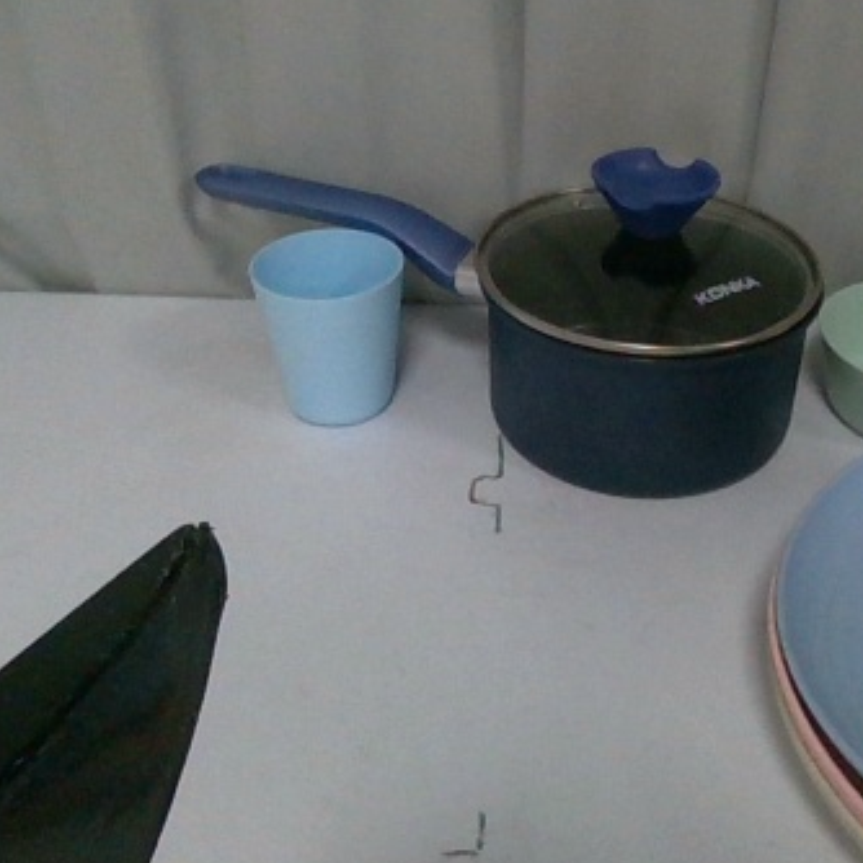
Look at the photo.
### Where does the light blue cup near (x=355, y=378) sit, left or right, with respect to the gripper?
left

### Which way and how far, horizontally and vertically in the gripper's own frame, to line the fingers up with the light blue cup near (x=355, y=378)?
left: 9.7 cm, then down: 22.2 cm

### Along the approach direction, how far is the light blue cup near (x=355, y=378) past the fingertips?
36.5 cm

